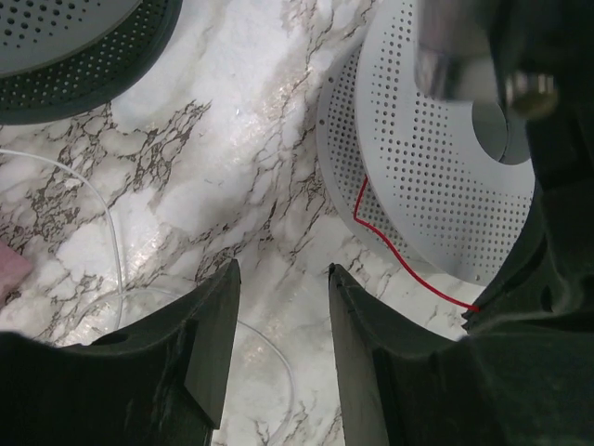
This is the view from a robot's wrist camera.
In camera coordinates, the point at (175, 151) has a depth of 22.2 cm.
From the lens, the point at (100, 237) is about 21.1 cm away.
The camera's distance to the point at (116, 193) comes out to 21.3 cm.
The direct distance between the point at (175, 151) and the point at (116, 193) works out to 4.3 cm.
